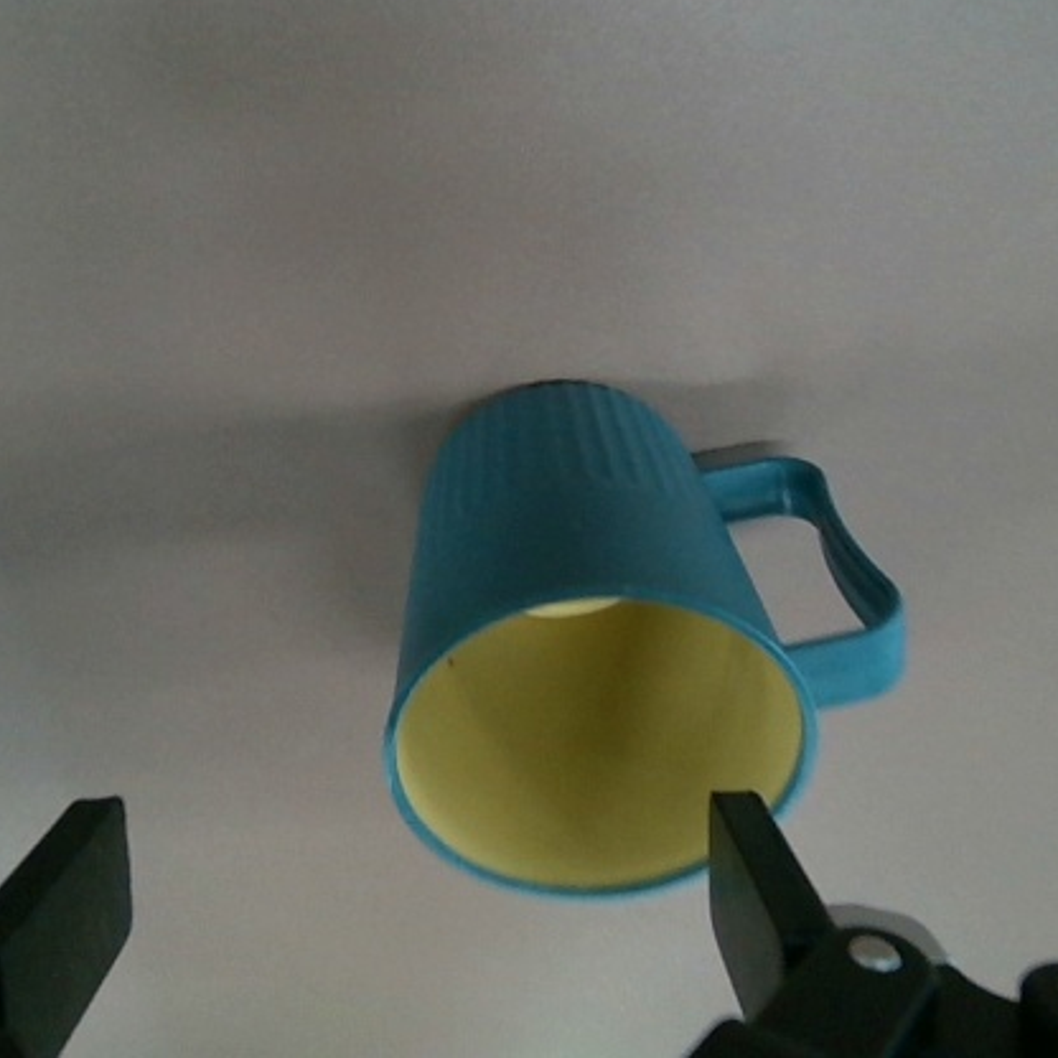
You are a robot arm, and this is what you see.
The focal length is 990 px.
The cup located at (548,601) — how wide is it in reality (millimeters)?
I'd put it at 96 mm.
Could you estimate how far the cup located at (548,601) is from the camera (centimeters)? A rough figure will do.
About 17 cm from the camera.
